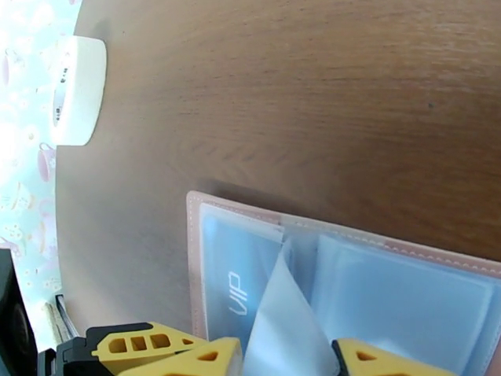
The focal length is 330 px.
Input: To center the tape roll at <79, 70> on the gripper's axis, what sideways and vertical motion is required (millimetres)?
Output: 200 mm to the left, 62 mm up
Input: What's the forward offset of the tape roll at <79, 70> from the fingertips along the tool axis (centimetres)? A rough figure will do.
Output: 20 cm
